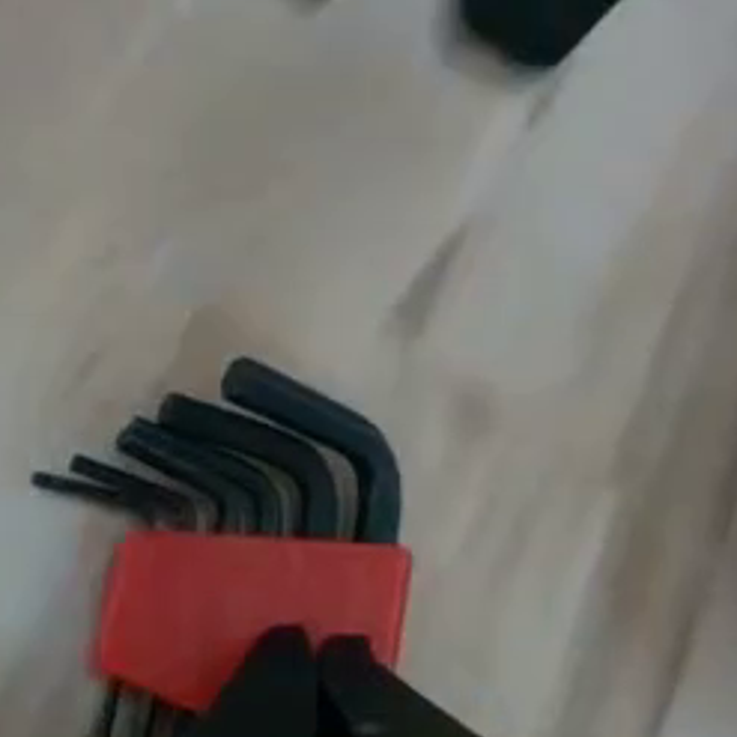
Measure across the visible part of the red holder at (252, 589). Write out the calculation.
Real span ~ 3.3 cm
Edges: (98, 617), (402, 631)
Span in the image = sqrt((402 - 98)**2 + (631 - 617)**2) = 304 px
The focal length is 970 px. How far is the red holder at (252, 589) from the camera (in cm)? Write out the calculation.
Distance = focal length * real span / span in the image = 970 * 3.3 / 304 = 10.5 cm
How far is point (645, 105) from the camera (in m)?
0.150
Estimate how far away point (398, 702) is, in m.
0.085
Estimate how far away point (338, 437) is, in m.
0.114
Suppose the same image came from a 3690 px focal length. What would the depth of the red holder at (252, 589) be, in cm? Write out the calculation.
Distance = focal length * real span / span in the image = 3690 * 3.3 / 304 = 40.1 cm
